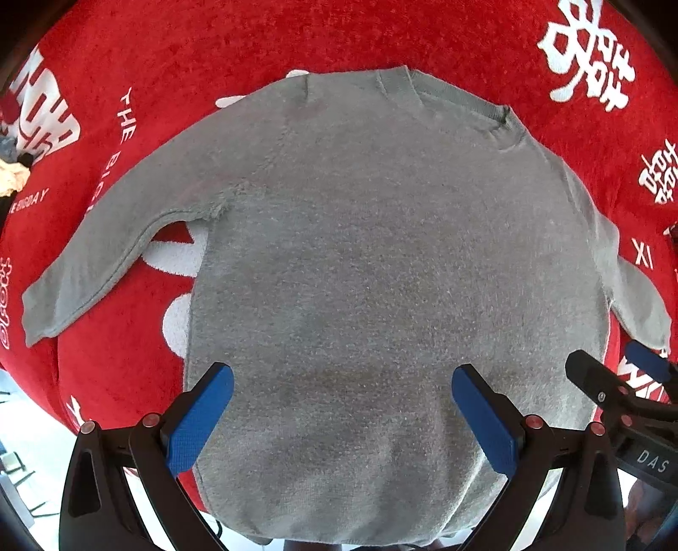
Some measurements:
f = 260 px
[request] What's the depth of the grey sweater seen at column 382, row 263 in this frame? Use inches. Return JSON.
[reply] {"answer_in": 8.8}
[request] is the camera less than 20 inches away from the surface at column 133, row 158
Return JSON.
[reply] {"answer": true}
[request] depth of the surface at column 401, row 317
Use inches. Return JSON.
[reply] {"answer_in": 8.5}
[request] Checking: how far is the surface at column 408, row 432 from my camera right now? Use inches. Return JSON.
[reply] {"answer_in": 7.7}
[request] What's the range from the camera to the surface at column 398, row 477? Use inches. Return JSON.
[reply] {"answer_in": 7.4}
